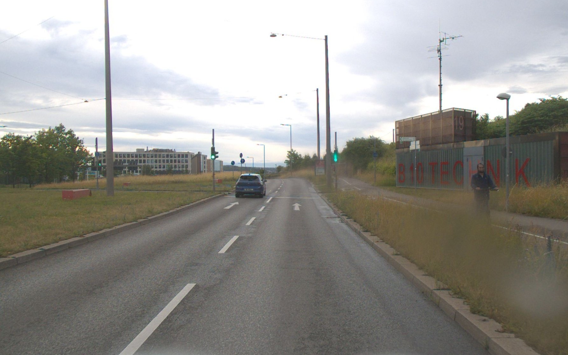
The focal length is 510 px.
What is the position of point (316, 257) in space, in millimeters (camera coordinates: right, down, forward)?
(615, 1439, 9689)

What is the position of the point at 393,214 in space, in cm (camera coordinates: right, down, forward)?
(301, 96, 1414)

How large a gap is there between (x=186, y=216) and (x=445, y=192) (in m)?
17.9

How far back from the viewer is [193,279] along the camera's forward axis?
7475 millimetres

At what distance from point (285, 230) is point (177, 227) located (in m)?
3.11

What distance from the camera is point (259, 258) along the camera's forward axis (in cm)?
944

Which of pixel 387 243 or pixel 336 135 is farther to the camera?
pixel 336 135

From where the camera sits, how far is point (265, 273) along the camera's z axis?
8094mm

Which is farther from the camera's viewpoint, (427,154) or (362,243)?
(427,154)

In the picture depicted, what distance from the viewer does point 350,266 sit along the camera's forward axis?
893 cm

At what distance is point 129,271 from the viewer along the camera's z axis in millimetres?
8160

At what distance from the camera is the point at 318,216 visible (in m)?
19.4

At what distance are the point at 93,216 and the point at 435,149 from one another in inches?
1043

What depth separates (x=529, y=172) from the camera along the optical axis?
2681 cm

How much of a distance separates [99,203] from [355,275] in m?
16.1

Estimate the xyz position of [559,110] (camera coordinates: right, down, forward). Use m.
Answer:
(18.73, -4.32, 34.70)

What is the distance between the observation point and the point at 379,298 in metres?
6.56

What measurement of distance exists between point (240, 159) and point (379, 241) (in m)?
57.0

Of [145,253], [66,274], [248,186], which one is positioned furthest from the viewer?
[248,186]

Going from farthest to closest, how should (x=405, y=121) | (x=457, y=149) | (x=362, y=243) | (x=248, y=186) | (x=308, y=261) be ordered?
(x=405, y=121)
(x=457, y=149)
(x=248, y=186)
(x=362, y=243)
(x=308, y=261)

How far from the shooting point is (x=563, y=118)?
114 ft

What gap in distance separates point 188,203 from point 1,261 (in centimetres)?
1557
